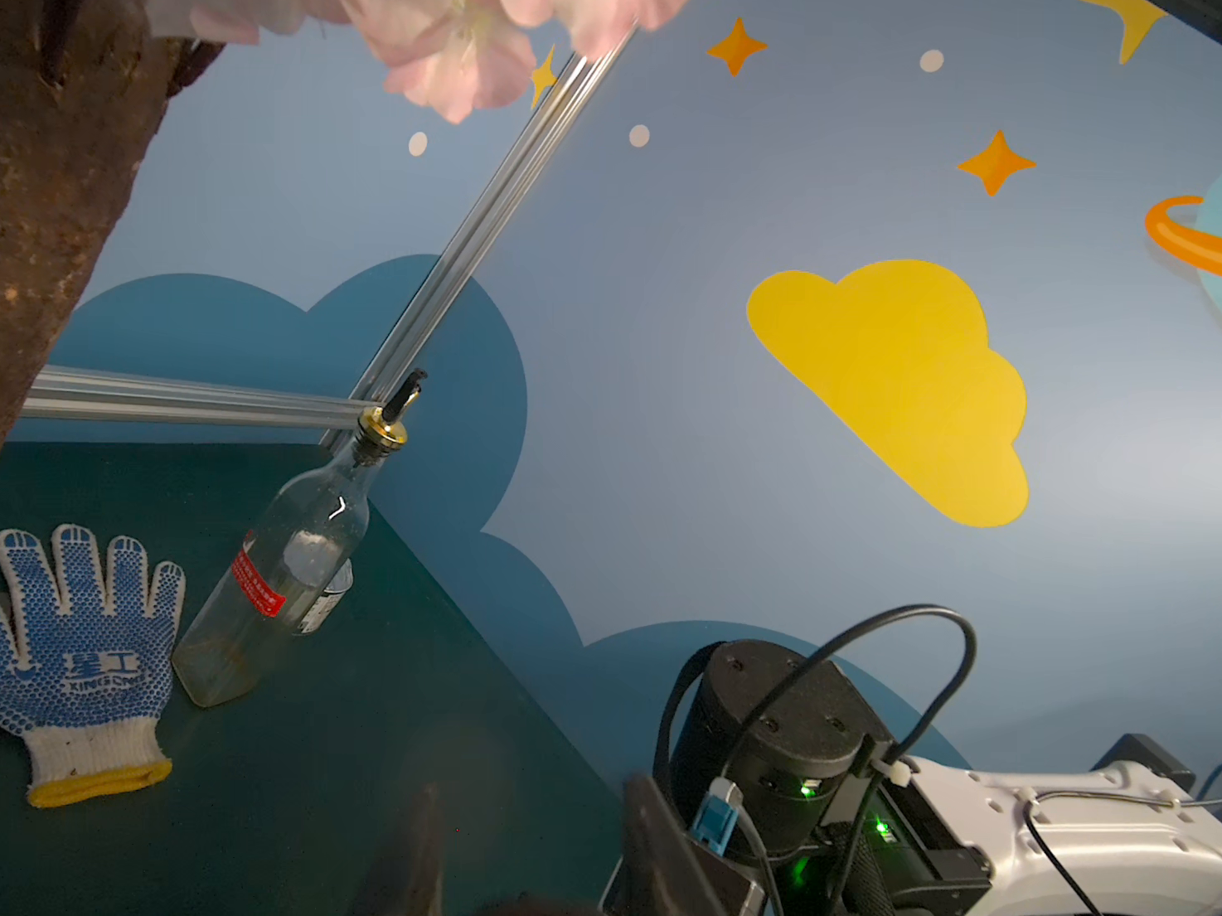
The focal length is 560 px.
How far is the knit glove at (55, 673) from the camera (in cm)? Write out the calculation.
True size ~ 20.3 cm
Edge pixels: (46, 806), (67, 524)
Size in pixels = sqrt((67 - 46)**2 + (806 - 524)**2) = 283 px
Depth = focal length * true size / size in pixels = 560 * 20.3 / 283 = 40.2 cm
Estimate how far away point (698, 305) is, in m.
0.660
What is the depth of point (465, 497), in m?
0.790
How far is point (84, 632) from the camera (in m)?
0.399
